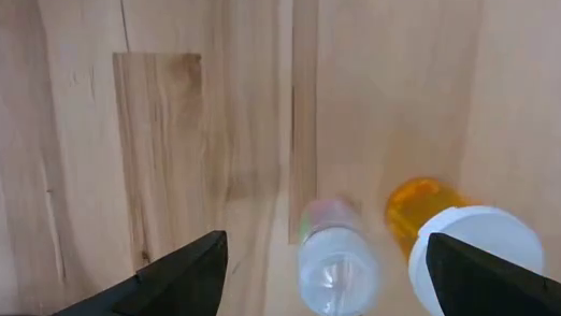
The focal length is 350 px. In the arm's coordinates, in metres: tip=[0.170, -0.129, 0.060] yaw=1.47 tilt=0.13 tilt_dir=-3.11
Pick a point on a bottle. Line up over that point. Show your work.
Bottle: pixel (337, 261)
Going straight down, the gripper lands at: (325, 193)
Offset right in the picture ≈ 0.006 m
Offset up in the picture ≈ -0.030 m
Picture right, in the arm's axes = (cos(yaw), sin(yaw)) = (cos(1.47), sin(1.47)) = (0.101, 0.995)
Picture up, in the arm's axes = (-sin(yaw), cos(yaw)) = (-0.995, 0.101)
Move = offset right × picture right + offset up × picture up = 0.006 × (0.101, 0.995) + (-0.030) × (-0.995, 0.101) = (0.030, 0.003) m
Target = tip + move = (0.170, -0.129) + (0.030, 0.003) = (0.200, -0.126) m
Length of the move = √(0.030² + 0.003²) = 0.030 m
Lined up already (within 0.02 m)? 0.030 ≥ 0.02, so no
